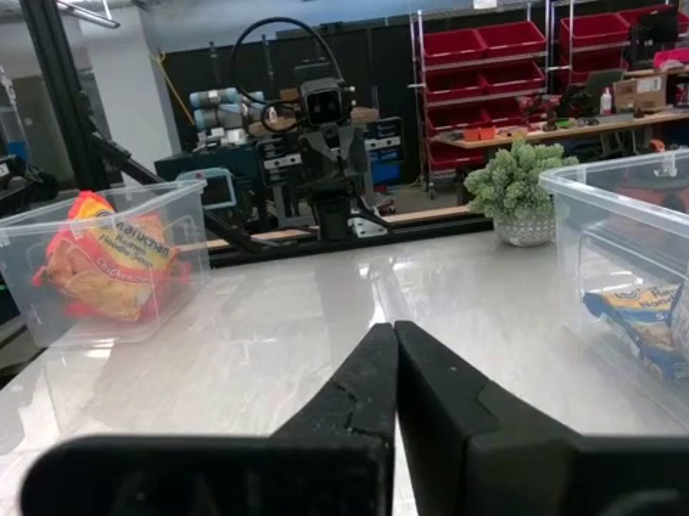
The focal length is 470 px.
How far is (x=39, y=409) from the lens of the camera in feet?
1.40

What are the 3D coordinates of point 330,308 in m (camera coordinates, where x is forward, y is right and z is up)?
(0.554, -0.016, -0.061)

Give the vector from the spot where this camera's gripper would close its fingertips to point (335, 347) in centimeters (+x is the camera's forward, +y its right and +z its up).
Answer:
(36.0, -2.0, -7.1)

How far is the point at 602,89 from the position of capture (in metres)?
3.27

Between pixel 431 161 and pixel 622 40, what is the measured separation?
1.76 m

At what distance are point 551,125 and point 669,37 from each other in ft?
4.97

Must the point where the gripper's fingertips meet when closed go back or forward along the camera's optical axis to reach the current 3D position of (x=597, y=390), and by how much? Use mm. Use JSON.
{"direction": "forward", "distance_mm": 248}

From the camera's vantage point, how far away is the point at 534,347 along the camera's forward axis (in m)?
0.42

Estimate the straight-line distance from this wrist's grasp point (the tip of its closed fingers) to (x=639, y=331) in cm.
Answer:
34.6

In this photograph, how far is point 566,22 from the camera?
361.2 cm

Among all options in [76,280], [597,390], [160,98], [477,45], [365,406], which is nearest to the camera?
[365,406]

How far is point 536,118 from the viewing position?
3215 mm

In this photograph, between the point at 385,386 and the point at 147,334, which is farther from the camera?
the point at 147,334

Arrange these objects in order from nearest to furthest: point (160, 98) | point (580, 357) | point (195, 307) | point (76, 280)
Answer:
1. point (580, 357)
2. point (76, 280)
3. point (195, 307)
4. point (160, 98)

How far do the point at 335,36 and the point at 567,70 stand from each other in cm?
188.2

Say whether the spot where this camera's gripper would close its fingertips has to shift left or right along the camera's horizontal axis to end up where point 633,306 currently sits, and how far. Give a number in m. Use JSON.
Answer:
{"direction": "right", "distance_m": 0.216}

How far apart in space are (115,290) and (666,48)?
444.9cm

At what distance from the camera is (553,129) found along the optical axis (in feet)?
9.73

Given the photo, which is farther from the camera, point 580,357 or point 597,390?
point 580,357

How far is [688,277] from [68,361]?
0.57 meters

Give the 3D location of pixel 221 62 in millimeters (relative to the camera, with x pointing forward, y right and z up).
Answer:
(4214, -1115, 1781)

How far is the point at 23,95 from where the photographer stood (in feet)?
11.94

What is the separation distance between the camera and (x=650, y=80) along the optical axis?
3091mm

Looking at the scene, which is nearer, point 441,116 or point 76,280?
point 76,280

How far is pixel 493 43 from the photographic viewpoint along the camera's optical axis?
3.60 meters

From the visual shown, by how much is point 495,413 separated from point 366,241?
694mm

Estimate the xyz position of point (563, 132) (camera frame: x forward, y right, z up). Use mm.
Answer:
(2890, 1367, 784)
